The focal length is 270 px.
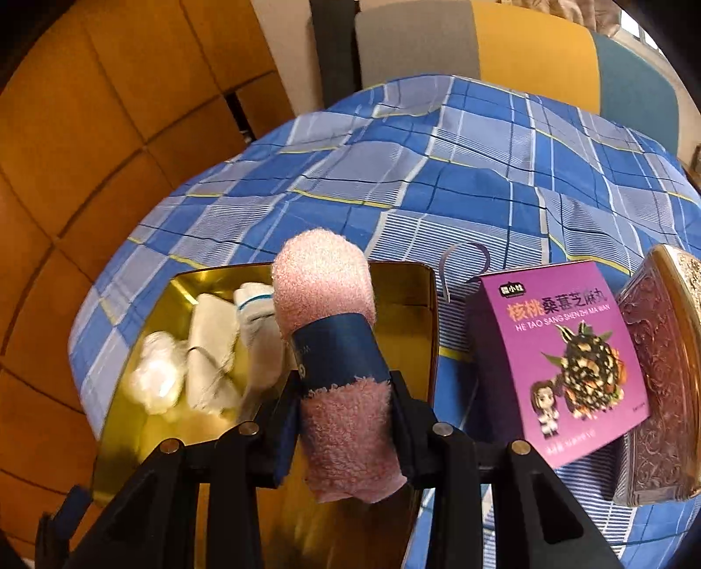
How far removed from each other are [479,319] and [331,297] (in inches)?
4.12

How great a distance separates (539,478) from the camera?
50 mm

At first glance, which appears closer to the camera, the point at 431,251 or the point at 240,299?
the point at 240,299

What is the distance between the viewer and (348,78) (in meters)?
0.70

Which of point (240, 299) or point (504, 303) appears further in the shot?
point (240, 299)

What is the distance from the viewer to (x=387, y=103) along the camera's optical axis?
48.9 cm

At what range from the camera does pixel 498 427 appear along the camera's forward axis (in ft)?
0.42

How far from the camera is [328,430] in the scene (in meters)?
0.09

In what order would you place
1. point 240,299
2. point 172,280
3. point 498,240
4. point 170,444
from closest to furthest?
point 170,444
point 240,299
point 498,240
point 172,280

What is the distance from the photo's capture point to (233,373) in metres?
0.22

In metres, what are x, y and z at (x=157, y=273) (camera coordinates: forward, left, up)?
(0.368, 0.312, 0.053)

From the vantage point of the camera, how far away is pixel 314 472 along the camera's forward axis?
0.299ft

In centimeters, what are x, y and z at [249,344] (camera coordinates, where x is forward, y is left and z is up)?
(18.7, 6.9, -2.9)

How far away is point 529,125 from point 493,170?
0.17m

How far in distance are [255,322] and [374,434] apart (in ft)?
0.41

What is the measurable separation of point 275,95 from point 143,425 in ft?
4.33

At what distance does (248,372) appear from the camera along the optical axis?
17.8cm

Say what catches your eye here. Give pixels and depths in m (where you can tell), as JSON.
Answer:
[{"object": "rolled pink towel", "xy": [333, 342], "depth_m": 0.106}, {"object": "ornate tin", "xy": [662, 385]}, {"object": "purple snack box", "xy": [561, 359], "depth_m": 0.107}]
